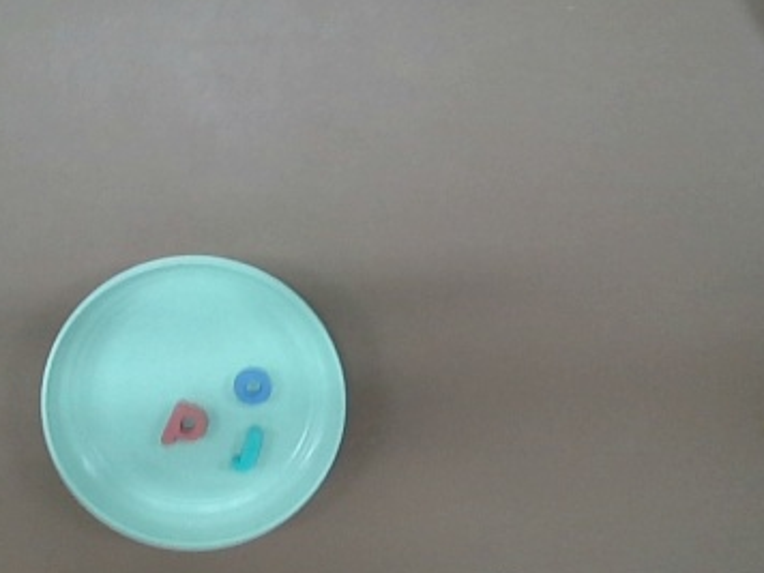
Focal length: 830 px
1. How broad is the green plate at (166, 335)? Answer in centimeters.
Around 19.6 cm.
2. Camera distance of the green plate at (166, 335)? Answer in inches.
Around 21.9 in.
